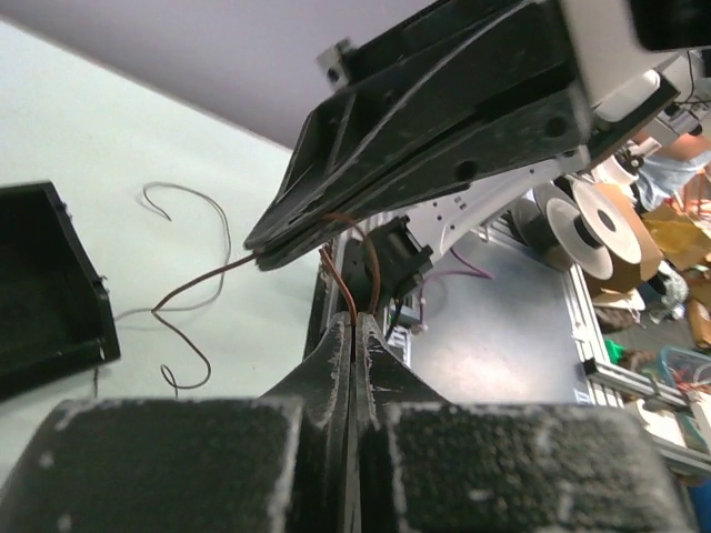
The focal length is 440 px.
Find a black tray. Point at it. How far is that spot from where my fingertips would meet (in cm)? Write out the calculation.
Where the fingertips would meet: at (353, 321), depth ≈ 14.9 cm
Black tray: at (58, 332), depth ≈ 42.1 cm
Forward = object depth − fingertip depth = 42.1 − 14.9 = 27.2 cm
Right of the fingertips ≈ -29.3 cm
Down from the fingertips ≈ 4.4 cm
Total distance = √(forward² + right² + down²) = √(27.2² + (-29.3)² + 4.4²) = 40.2 cm
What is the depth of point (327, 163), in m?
0.168
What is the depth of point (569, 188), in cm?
99.9
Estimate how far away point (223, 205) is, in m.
0.608
